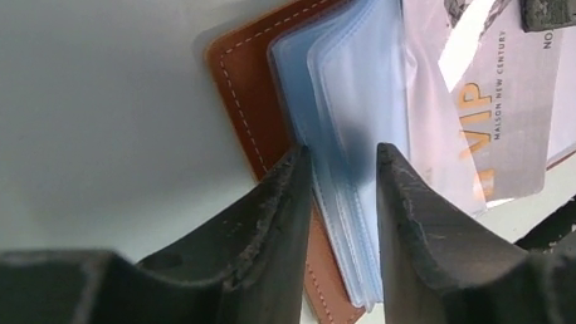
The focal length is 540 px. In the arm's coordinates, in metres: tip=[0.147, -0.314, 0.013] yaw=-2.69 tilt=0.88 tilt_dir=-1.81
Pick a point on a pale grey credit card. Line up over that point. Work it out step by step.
Pale grey credit card: at (497, 103)
Where the gripper would land: (340, 156)
Error right in the picture ≈ 0.061 m
Error up in the picture ≈ 0.006 m
Picture right, in the arm's axes = (cos(yaw), sin(yaw)) = (cos(-2.69), sin(-2.69)) = (-0.900, -0.436)
Picture up, in the arm's axes = (-sin(yaw), cos(yaw)) = (0.436, -0.900)
Move = error right × picture right + error up × picture up = 0.061 × (-0.900, -0.436) + 0.006 × (0.436, -0.900) = (-0.052, -0.032) m
New position = tip + move = (0.147, -0.314) + (-0.052, -0.032) = (0.095, -0.346) m
Length of the move = √((-0.052)² + (-0.032)²) = 0.061 m
Lined up before the move (within 0.02 m)? 0.061 ≥ 0.02, so no
